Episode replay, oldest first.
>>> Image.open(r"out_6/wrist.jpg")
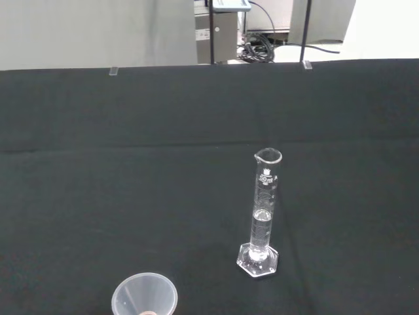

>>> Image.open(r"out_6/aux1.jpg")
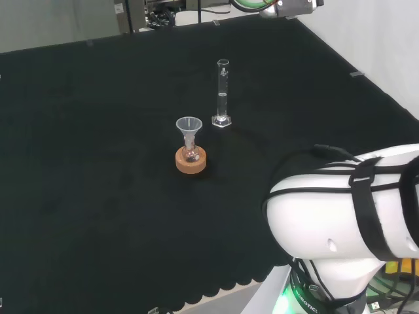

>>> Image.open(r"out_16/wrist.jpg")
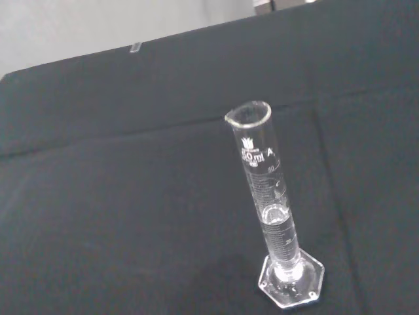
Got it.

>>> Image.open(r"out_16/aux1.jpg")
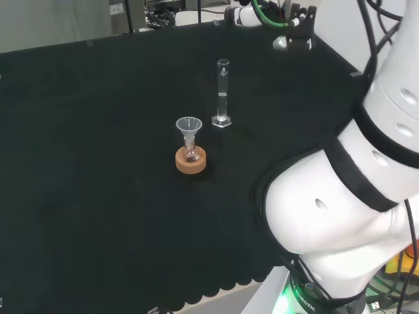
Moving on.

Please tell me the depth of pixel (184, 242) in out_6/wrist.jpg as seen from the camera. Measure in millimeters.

~607 mm

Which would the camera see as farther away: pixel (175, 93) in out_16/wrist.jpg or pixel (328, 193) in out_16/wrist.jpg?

pixel (175, 93) in out_16/wrist.jpg

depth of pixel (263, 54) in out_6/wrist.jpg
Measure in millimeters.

~2563 mm

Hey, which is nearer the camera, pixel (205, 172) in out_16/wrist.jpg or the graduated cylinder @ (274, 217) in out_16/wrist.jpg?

the graduated cylinder @ (274, 217) in out_16/wrist.jpg

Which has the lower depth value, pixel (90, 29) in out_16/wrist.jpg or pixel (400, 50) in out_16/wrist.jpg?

pixel (400, 50) in out_16/wrist.jpg

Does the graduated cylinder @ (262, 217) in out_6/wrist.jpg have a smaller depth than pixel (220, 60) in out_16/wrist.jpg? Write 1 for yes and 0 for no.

1

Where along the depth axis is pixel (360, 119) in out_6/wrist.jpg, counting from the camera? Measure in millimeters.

~858 mm

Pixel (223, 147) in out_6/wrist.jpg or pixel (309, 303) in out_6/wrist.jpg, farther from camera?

pixel (223, 147) in out_6/wrist.jpg

